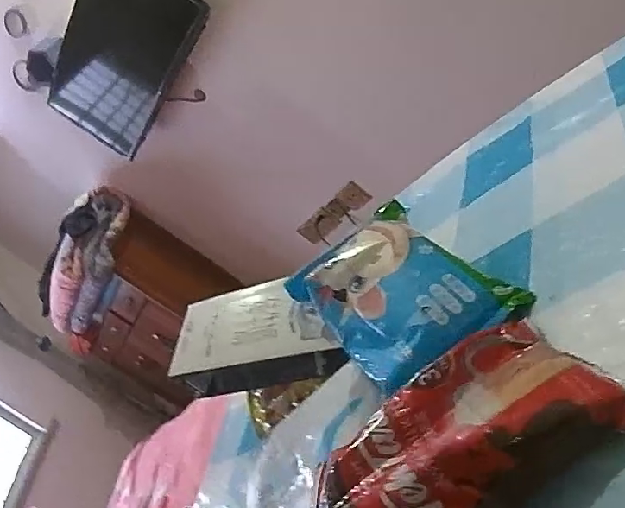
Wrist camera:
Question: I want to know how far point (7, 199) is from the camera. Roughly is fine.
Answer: about 2.5 m

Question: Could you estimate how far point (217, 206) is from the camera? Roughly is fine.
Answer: about 2.0 m

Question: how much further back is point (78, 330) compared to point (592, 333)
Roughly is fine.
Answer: about 2.2 m

